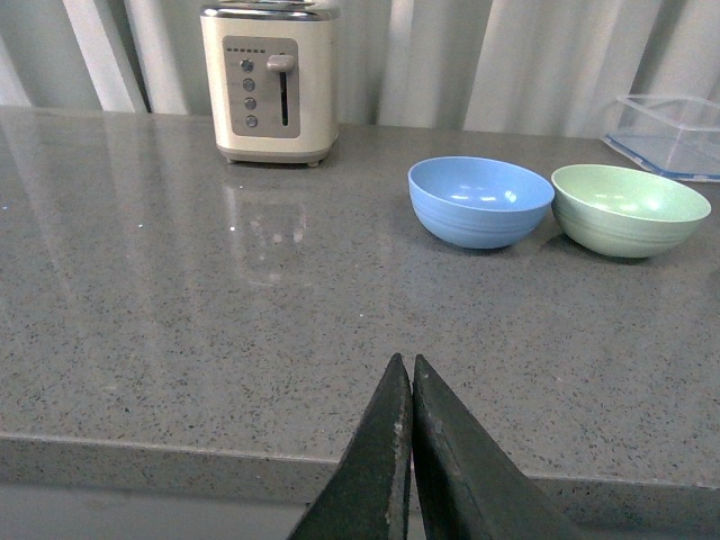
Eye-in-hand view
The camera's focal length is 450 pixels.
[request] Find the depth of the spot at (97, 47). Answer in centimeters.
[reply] Roughly 74.2 centimeters.
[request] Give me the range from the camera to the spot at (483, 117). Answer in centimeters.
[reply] Roughly 78.0 centimeters.
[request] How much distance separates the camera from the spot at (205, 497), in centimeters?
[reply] Roughly 24.8 centimeters.
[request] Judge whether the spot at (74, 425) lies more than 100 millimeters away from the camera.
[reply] Yes.
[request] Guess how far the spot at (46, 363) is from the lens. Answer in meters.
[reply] Roughly 0.274 meters.
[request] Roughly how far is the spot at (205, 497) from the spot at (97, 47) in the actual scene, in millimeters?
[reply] Roughly 790 millimeters.
